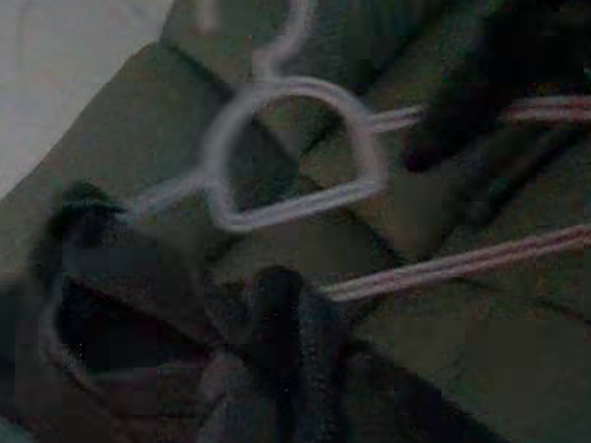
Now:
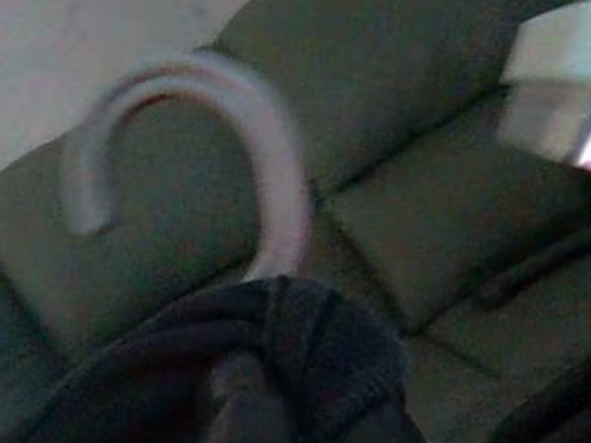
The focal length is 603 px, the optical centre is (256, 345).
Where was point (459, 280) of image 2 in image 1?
[447, 207]
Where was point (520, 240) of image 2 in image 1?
[499, 152]
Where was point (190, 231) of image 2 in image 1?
[173, 224]
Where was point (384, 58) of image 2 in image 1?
[320, 8]
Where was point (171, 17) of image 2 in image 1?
[112, 26]
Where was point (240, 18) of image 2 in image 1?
[173, 8]
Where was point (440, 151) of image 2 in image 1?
[399, 85]
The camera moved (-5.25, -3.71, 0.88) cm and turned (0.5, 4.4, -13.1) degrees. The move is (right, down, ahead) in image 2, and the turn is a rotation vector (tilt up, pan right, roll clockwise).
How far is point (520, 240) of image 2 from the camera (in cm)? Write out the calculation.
Same point in image 1: (499, 152)
Lens distortion: small
Without the rotation = (499, 152) rotated by (-0.5, -4.4, 13.1) degrees = (482, 216)
Parallax in x = 482 − 520 = -38 px
Pixels from centre = 482 − 256 = 226 px
Depth = (focal length × move right − pixels from centre × move ahead) / parallax = (603 × (-5.25) − 226 × 0.88) / (-38) = (-3165.75 − 198.88) / (-38) = -3364.63 / (-38) = 88.5 cm
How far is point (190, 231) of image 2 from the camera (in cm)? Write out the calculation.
Same point in image 1: (173, 224)
Lens distortion: small
Without the rotation = (173, 224) rotated by (-0.5, -4.4, 13.1) degrees = (155, 207)
Parallax in x = 155 − 190 = -35 px
Pixels from centre = 155 − 256 = -101 px
Depth = (focal length × move right − pixels from centre × move ahead) / parallax = (603 × (-5.25) − (-101) × 0.88) / (-35) = (-3165.75 − (-88.88)) / (-35) = -3076.87 / (-35) = 87.9 cm
